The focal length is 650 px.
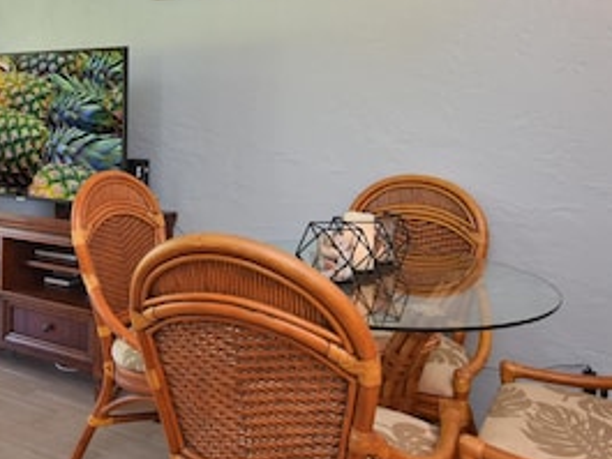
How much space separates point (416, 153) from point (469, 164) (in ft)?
0.60

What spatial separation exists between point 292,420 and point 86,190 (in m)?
1.13

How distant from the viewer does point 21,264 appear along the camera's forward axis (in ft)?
9.55

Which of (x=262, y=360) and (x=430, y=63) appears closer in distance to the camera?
(x=262, y=360)

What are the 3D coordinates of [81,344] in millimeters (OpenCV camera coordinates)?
(-931, 468, 2683)

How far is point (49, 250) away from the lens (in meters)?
2.85

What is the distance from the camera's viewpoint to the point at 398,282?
1866mm

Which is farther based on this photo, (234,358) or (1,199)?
(1,199)

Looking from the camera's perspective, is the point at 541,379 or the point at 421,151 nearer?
the point at 541,379

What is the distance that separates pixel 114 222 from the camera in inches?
81.8

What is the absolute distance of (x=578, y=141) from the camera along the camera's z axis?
226 centimetres

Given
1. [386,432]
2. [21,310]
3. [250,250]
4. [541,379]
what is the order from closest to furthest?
1. [250,250]
2. [386,432]
3. [541,379]
4. [21,310]

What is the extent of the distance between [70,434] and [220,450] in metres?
1.41

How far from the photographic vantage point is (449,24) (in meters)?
2.34

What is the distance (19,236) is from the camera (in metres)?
2.77

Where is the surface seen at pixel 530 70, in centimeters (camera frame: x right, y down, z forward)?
(73, -55, 228)

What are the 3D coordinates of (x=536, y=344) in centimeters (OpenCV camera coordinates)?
(74, 36, 242)

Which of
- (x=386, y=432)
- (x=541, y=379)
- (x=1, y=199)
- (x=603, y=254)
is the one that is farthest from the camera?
(x=1, y=199)

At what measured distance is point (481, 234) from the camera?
7.53 ft

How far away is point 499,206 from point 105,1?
1.98 m

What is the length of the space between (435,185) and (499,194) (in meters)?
0.21

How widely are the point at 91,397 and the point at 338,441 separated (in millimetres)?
1890

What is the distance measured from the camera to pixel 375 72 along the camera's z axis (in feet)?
8.09
